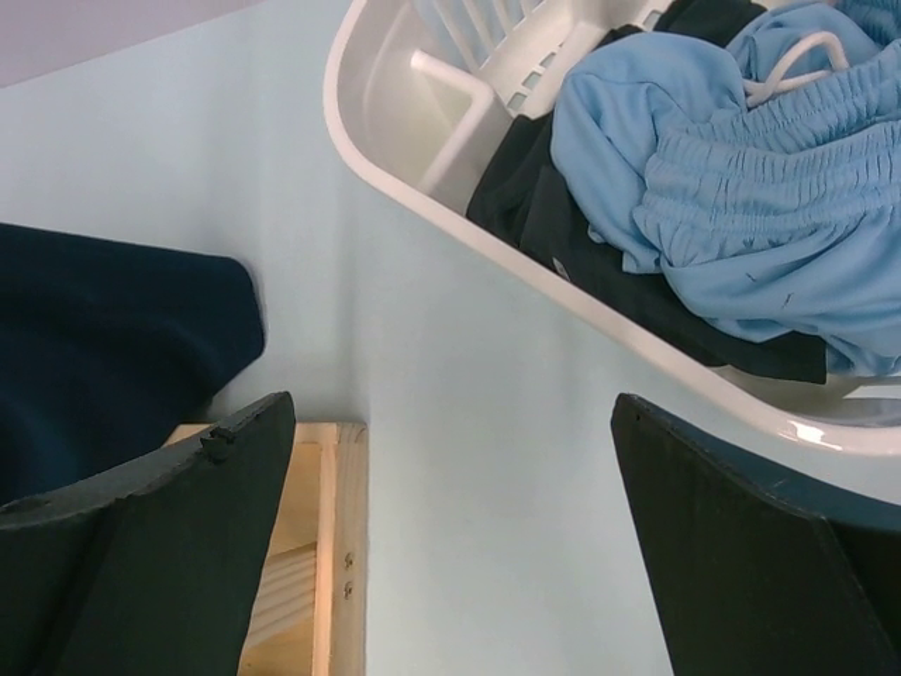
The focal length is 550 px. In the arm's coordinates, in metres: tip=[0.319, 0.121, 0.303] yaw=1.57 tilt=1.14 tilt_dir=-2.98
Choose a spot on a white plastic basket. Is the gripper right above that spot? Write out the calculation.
White plastic basket: pixel (417, 123)
Spot straight below the gripper: (584, 441)
Gap right in the picture ~ -0.093 m
Gap up in the picture ~ 0.225 m
Picture right, in the arm's axes = (cos(yaw), sin(yaw)) = (cos(1.57), sin(1.57)) = (0.001, 1.000)
Picture up, in the arm's axes = (-sin(yaw), cos(yaw)) = (-1.000, 0.001)
Move = gap right * picture right + gap up * picture up = -0.093 * (0.001, 1.000) + 0.225 * (-1.000, 0.001) = (-0.225, -0.093) m
New position = tip + move = (0.319, 0.121) + (-0.225, -0.093) = (0.094, 0.028) m
Length of the move = sqrt((-0.225)**2 + (-0.093)**2) = 0.243 m
Lined up (within 0.02 m)? 0.243 >= 0.02, so no
